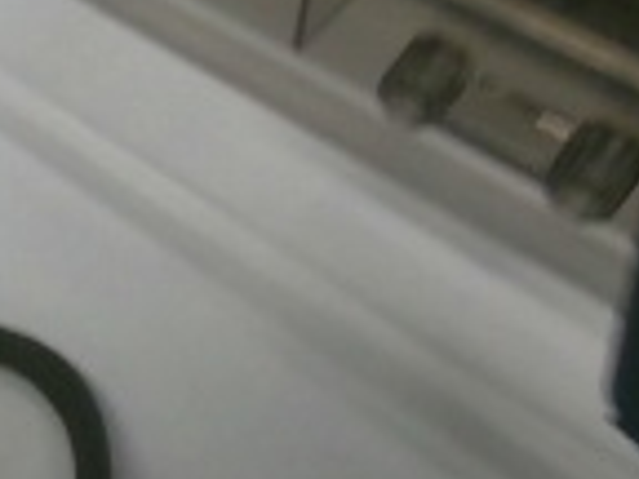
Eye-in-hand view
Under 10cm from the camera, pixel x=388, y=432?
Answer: nope
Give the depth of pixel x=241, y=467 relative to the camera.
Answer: Looks like 15.7cm.
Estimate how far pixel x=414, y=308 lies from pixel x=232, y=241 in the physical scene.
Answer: Around 3.4cm, point to point.
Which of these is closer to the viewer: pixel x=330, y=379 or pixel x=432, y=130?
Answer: Pixel x=432, y=130, I think.
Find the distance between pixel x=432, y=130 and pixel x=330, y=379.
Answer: Best guess: 4.7cm.
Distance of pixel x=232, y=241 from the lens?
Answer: I'd estimate 18.0cm.
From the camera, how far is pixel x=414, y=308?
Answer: 17.9cm, roughly.
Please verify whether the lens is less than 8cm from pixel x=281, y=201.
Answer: nope
